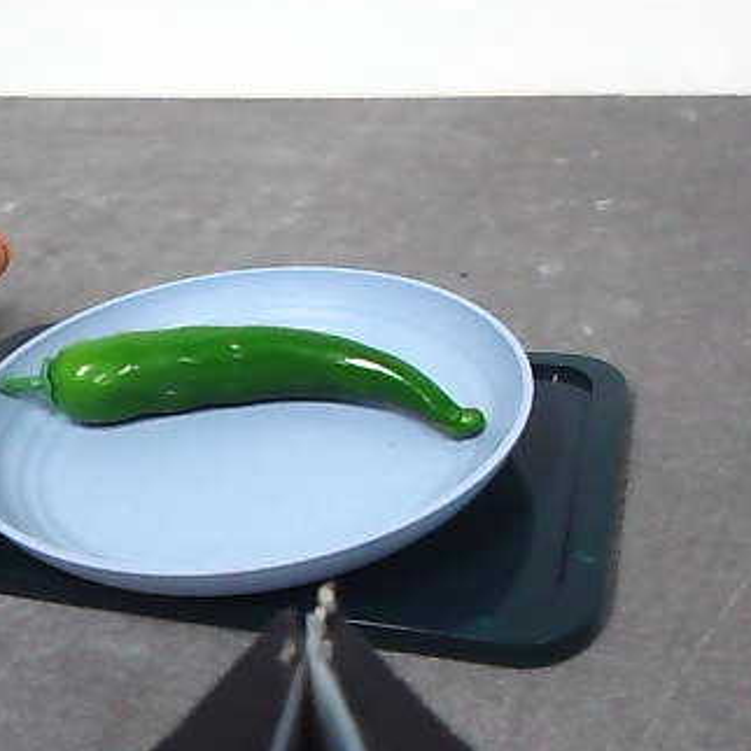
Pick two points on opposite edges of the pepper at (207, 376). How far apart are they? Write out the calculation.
Real size ≈ 14.5 cm
Opposite edges: (38, 371), (435, 384)
Apparent size = sqrt((435 - 38)^2 + (384 - 371)^2) = 397 px
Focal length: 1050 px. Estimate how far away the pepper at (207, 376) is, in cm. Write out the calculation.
Depth = focal length * real size / apparent size = 1050 * 14.5 / 397 = 38.4 cm
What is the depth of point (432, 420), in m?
0.365
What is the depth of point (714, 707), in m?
0.270
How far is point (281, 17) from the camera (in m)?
0.731
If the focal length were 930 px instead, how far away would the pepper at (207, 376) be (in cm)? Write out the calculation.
Depth = focal length * real size / apparent size = 930 * 14.5 / 397 = 34.0 cm
